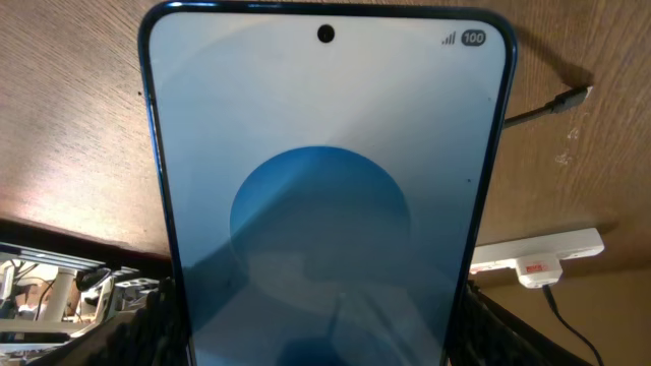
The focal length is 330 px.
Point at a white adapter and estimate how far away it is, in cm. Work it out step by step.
Location: (532, 254)
Edge pixels: (533, 238), (541, 286)
Span in pixels = sqrt((541 - 533)^2 + (286 - 238)^2) = 49 px
Physical span: about 6.3 cm
Depth = focal length * physical span / span in pixels = 330 * 6.3 / 49 = 42.4 cm
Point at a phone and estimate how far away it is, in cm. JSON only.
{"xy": [327, 106], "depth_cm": 6.9}
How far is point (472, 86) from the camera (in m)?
0.067
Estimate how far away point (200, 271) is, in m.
0.085
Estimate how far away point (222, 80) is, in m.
0.068
